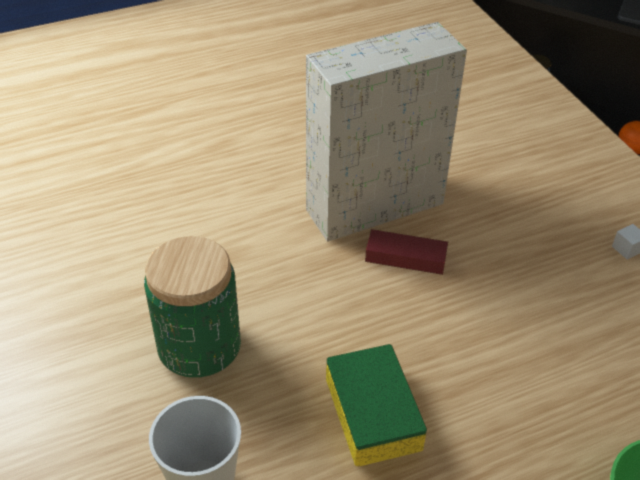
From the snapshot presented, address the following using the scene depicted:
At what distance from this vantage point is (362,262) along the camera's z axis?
3.266 ft

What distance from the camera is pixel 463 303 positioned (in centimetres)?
95.4

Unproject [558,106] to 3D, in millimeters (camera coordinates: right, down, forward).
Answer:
(334, -187, 1210)

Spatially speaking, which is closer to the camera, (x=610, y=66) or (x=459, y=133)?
(x=459, y=133)

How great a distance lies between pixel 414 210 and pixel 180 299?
1.197 feet

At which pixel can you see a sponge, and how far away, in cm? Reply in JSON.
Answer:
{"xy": [375, 405], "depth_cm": 81.6}

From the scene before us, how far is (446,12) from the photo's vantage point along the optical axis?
138.2 centimetres

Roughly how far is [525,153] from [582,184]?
0.09 m

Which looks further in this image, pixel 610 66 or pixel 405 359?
pixel 610 66

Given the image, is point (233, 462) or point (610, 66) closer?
point (233, 462)

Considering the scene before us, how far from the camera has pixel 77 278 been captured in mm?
973

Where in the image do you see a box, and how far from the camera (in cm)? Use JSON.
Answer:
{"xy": [380, 127], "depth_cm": 92.9}

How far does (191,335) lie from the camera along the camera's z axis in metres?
0.82

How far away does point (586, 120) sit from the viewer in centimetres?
118.8

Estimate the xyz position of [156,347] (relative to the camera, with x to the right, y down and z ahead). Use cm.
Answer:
(-16.7, 11.0, 88.2)

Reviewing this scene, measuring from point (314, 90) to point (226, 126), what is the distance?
291 millimetres

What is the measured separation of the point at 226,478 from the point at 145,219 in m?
0.40

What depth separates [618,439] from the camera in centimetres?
83.5

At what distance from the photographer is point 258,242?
101.6 centimetres
